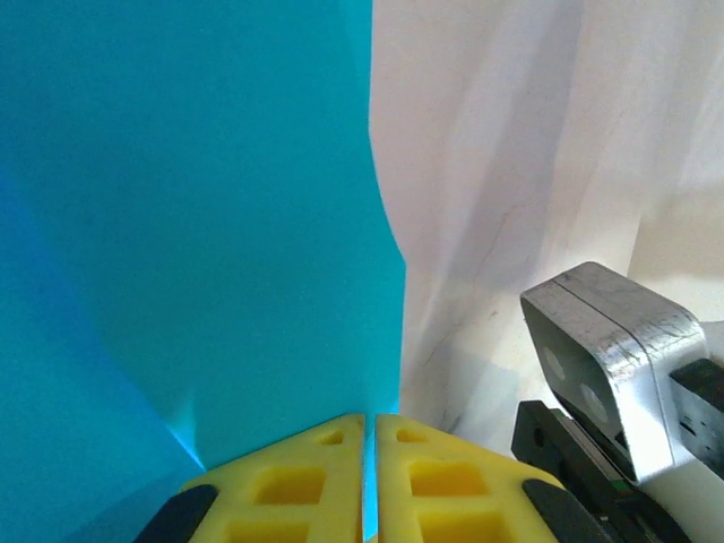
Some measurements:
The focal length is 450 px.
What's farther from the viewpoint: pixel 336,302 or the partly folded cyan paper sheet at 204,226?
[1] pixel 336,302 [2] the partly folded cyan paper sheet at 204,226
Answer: [1]
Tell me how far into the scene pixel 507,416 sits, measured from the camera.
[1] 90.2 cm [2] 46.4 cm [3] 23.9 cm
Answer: [3]
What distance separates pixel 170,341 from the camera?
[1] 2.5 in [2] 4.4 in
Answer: [1]
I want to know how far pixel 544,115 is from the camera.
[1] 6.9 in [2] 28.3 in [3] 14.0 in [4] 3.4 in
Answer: [1]
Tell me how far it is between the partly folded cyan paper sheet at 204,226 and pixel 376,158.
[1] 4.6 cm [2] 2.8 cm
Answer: [1]
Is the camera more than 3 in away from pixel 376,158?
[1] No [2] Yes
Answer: [2]
